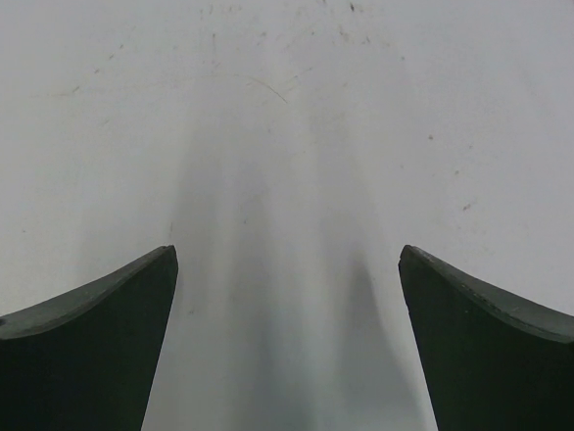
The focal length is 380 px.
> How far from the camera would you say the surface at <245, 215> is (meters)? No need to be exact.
0.21 meters
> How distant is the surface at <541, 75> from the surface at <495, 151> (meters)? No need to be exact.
0.08 meters
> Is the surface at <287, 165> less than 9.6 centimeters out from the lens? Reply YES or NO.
NO
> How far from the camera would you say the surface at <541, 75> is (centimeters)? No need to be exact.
26 centimeters
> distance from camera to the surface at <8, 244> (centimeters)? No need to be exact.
20 centimeters
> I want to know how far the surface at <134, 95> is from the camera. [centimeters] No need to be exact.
25 centimeters
